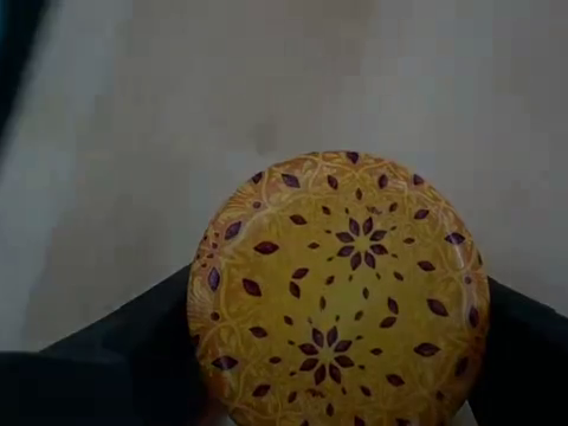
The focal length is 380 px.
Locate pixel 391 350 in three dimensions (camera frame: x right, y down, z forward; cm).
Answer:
(2.1, 2.7, 7.4)

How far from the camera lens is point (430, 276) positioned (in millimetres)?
76

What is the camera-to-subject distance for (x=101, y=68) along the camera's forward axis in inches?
5.20

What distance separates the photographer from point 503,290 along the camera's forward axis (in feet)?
0.28

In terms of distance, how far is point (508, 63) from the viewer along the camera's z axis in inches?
4.11

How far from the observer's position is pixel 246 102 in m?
0.12

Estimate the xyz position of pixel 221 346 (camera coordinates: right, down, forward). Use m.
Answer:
(-0.012, 0.026, 0.074)

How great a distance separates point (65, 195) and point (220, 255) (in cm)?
8.6

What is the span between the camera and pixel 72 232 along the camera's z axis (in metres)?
0.13

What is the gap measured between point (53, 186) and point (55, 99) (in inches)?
1.22

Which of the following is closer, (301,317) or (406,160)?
(301,317)

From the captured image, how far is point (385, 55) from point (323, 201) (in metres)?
0.06

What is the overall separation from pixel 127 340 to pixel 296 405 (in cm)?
3.4

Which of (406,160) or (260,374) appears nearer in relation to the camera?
(260,374)

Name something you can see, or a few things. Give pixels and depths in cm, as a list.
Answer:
- yellow patterned tin (337, 290): 7.6 cm

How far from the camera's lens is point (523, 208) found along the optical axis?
0.10 metres

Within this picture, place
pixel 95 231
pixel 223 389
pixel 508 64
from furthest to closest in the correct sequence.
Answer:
pixel 95 231 → pixel 508 64 → pixel 223 389

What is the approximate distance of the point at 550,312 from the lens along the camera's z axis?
7.4 centimetres
